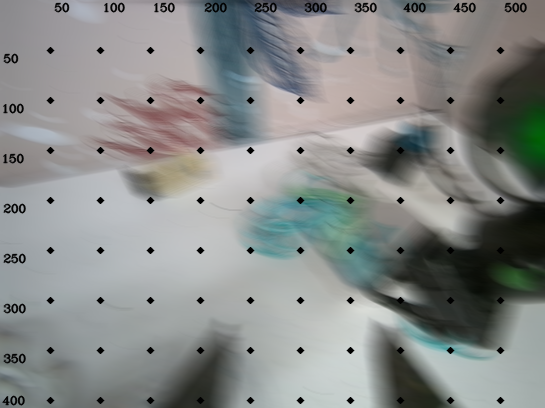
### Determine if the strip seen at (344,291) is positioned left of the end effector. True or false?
false

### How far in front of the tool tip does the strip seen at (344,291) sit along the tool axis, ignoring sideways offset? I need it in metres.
0.15m

